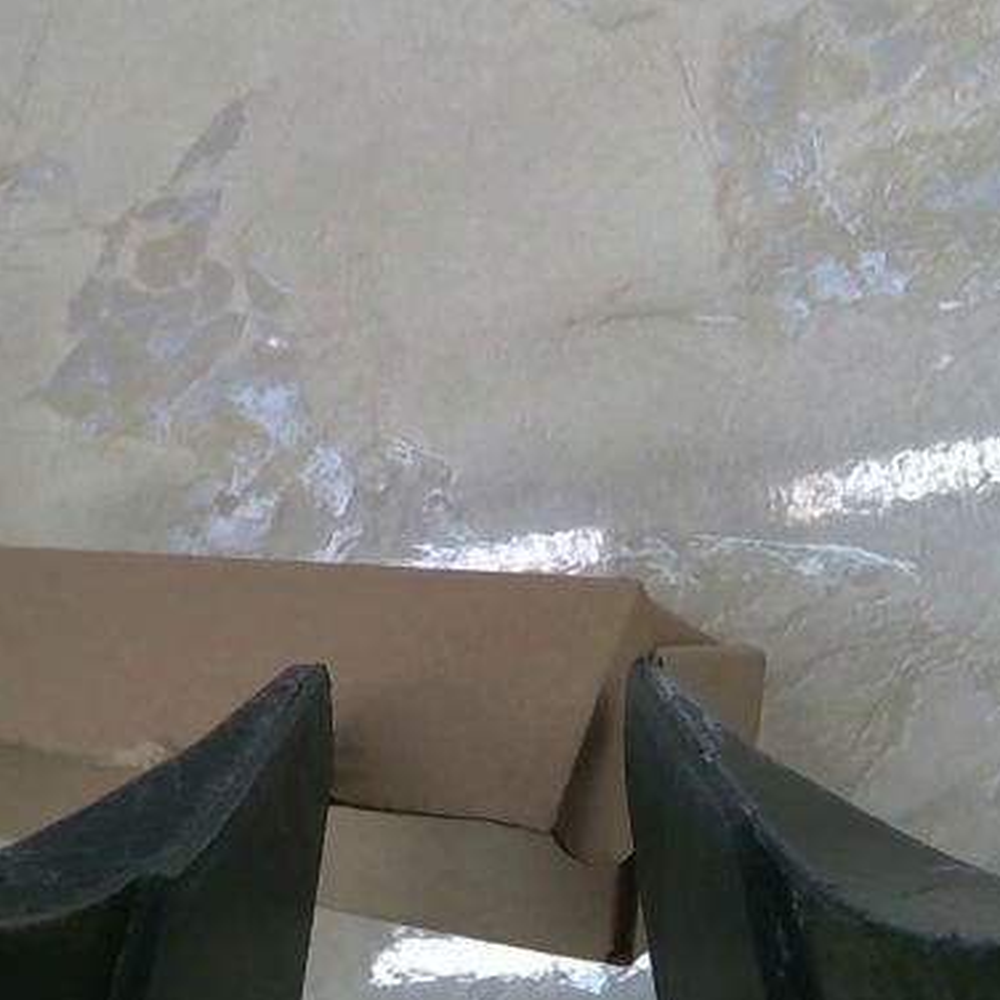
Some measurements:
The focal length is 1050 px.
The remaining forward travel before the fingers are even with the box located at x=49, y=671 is 1.1 inches.
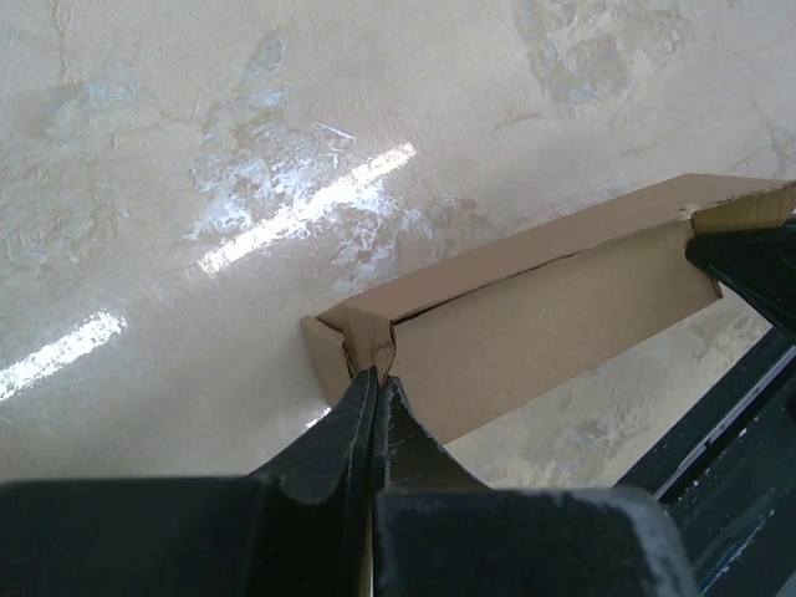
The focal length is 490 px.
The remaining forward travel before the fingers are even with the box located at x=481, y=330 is 1.2 inches.
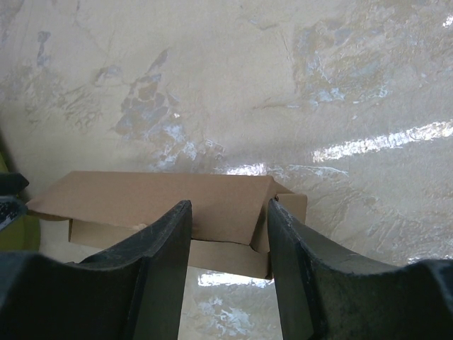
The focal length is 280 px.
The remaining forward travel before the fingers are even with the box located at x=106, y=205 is 0.7 inches.
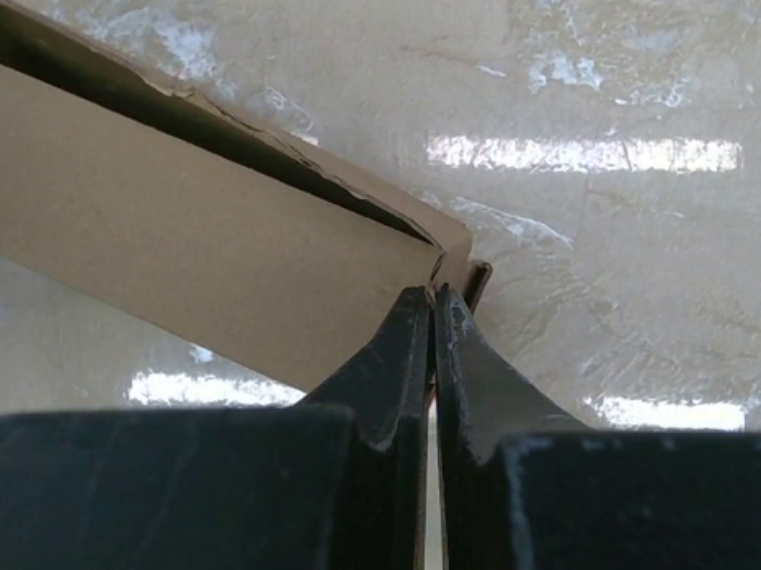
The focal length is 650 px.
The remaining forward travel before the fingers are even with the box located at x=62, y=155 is 1.8 inches.
